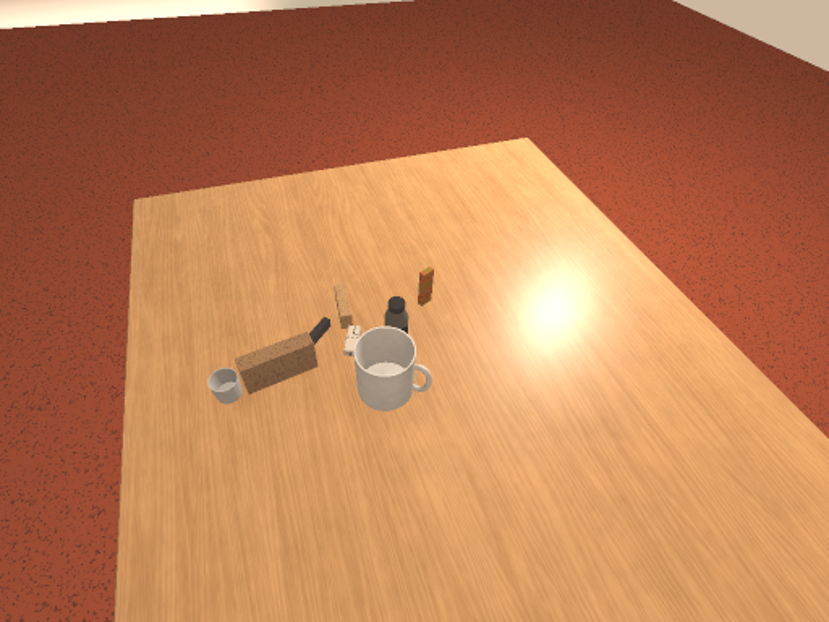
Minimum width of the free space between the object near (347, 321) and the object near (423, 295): 13.9 cm
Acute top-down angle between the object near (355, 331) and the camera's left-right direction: 86 deg
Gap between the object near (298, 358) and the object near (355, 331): 5.1 cm
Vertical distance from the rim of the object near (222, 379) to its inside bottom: 3.8 cm
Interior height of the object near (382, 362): 10.0 cm
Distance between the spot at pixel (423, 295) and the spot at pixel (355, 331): 15.4 cm
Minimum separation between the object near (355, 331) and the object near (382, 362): 3.5 cm
